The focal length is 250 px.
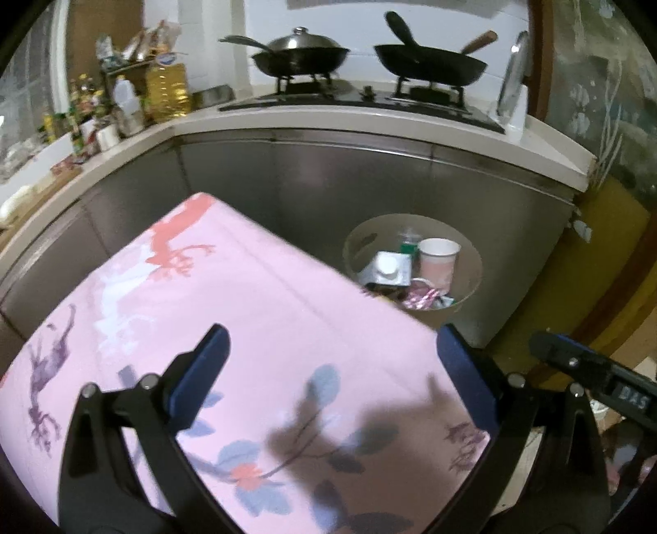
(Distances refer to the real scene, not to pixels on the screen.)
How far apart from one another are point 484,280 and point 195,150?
91.6 centimetres

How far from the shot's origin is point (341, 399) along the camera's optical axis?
0.194m

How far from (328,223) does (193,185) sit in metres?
0.493

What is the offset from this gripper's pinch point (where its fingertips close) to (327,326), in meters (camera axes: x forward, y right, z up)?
(0.113, -0.005, -0.029)

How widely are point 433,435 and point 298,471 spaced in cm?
11.6

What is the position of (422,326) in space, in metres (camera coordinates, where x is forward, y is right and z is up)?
(0.237, 0.090, -0.065)

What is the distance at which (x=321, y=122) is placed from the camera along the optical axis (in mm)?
470

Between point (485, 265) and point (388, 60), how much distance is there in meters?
0.585

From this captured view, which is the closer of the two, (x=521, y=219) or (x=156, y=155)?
(x=521, y=219)

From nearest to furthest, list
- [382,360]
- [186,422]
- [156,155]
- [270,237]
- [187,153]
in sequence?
[186,422], [382,360], [270,237], [156,155], [187,153]

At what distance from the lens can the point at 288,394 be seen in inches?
7.69

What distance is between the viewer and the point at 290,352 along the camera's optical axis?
22.4 cm

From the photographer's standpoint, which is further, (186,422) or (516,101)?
(516,101)

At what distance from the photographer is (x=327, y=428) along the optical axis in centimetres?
17.6

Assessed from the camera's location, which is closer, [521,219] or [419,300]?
[419,300]

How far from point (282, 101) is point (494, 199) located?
1.811ft

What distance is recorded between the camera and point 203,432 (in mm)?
161

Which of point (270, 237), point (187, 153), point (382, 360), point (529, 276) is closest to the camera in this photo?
point (382, 360)

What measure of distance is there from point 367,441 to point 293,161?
1.876 feet

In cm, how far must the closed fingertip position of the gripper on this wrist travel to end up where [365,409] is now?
11.0

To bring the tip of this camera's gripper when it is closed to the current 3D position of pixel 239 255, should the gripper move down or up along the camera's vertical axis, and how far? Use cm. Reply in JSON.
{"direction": "up", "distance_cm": 4.2}

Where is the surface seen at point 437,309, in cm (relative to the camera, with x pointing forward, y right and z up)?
(28.7, 12.7, -5.9)

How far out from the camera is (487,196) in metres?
0.454

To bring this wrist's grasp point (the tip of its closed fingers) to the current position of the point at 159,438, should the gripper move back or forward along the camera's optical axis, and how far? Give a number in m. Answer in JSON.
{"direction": "back", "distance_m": 0.088}

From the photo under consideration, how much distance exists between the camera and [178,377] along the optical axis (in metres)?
0.068

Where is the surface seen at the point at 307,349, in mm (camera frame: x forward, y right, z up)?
(227, -24, -83)

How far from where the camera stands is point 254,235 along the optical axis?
1.103 feet
